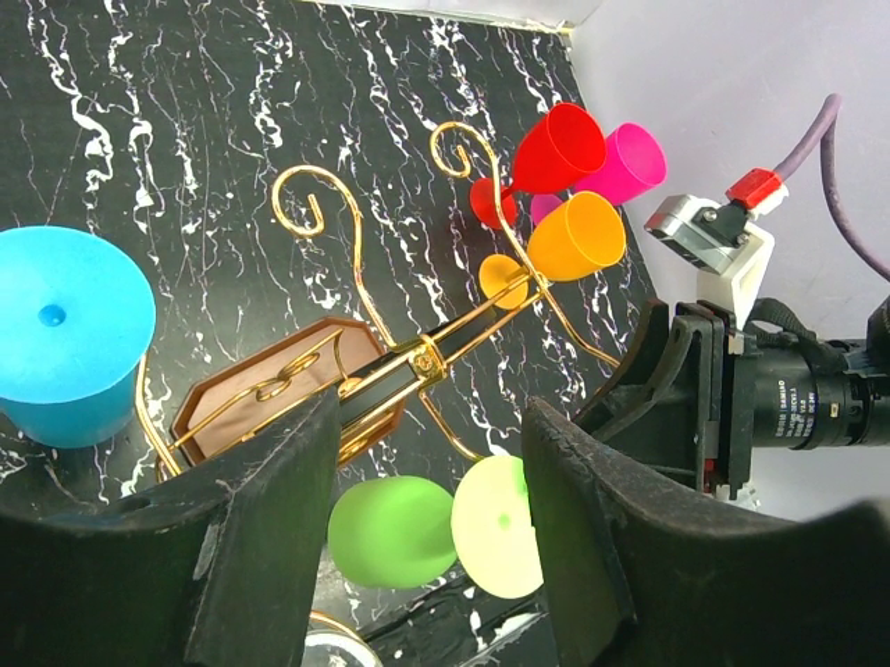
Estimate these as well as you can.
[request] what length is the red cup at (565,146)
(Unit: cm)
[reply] about 11.2 cm
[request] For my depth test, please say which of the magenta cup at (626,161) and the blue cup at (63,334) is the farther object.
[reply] the magenta cup
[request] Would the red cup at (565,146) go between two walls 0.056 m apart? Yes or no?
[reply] no
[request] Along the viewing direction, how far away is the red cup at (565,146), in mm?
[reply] about 625 mm
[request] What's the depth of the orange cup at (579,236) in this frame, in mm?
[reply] about 595 mm
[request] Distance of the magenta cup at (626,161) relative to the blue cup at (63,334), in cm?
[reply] about 62.4 cm
